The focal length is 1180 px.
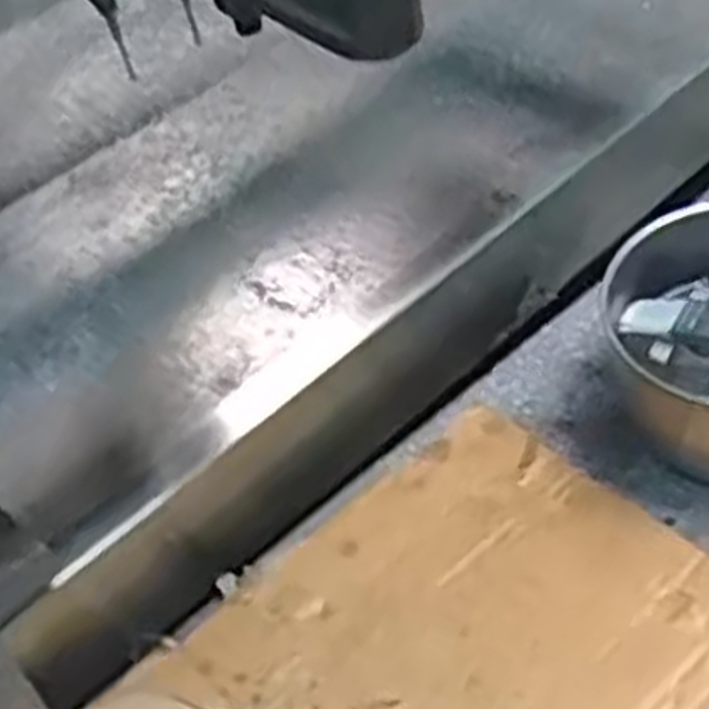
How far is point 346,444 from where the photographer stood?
66.2cm

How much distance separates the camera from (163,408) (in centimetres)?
60.4

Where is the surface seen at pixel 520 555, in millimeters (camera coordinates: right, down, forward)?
(79, 96, 556)

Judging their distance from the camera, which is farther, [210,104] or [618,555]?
[210,104]

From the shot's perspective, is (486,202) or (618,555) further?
(486,202)

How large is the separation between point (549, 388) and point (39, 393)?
262 millimetres

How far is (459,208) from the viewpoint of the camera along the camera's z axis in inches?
26.80

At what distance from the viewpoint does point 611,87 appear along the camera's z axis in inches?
28.55

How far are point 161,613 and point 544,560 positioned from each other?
0.193 m

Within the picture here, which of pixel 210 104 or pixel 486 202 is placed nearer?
pixel 486 202

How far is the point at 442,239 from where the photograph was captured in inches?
26.39

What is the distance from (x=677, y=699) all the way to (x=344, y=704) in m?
0.146

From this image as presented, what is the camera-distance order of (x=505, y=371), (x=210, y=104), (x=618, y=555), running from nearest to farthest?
(x=618, y=555)
(x=505, y=371)
(x=210, y=104)

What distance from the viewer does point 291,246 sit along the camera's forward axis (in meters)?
0.675

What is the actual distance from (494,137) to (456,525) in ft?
0.837

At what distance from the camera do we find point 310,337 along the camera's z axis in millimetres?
623

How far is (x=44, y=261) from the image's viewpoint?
2.276ft

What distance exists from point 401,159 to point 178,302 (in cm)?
16.2

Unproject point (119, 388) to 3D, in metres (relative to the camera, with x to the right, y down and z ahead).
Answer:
(-0.115, 0.018, 0.616)

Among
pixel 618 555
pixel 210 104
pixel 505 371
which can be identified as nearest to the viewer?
pixel 618 555

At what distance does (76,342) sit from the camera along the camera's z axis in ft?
2.110

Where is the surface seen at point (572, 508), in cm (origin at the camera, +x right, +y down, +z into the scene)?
(10.6, 7.5, 56.5)
